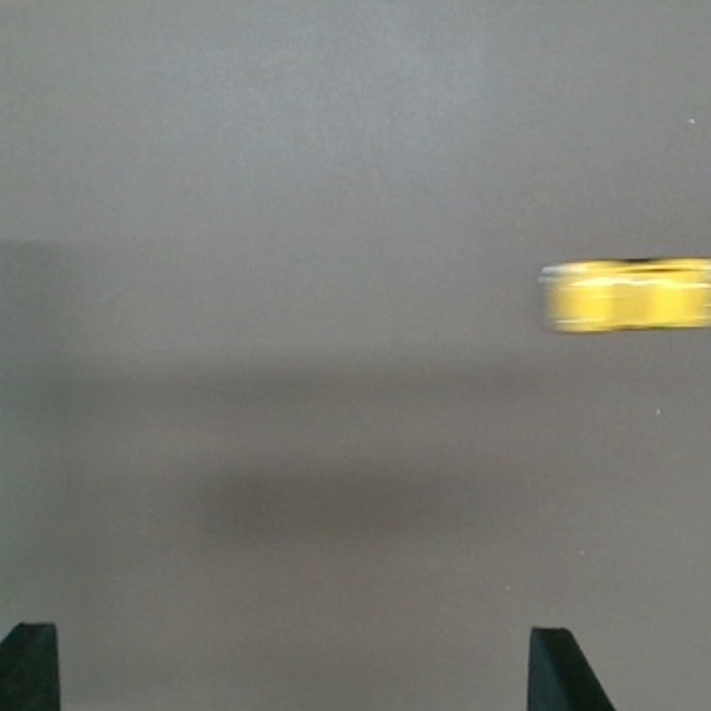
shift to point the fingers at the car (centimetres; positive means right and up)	[+20.8, +6.1]
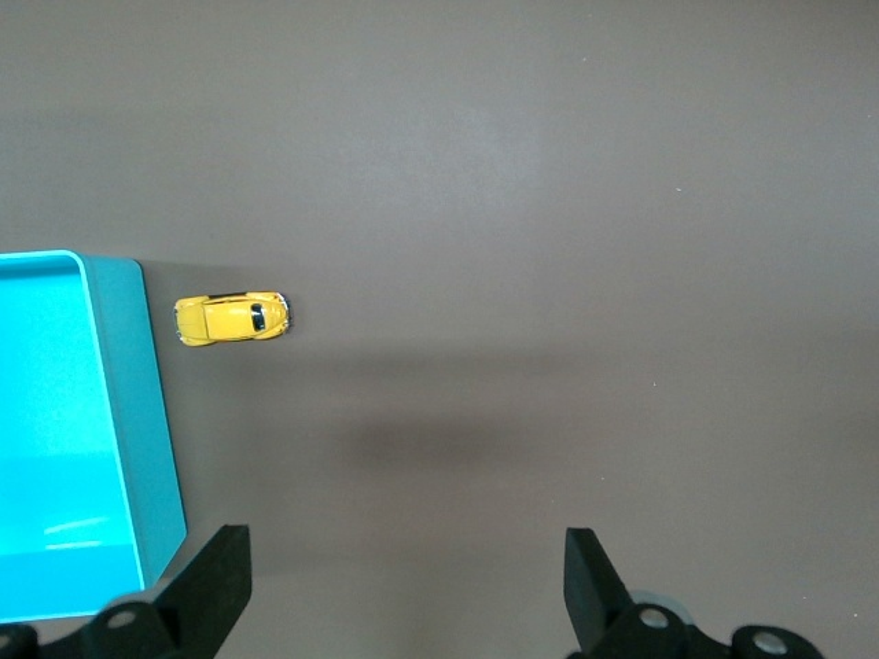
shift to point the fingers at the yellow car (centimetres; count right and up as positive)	[-18.9, +5.0]
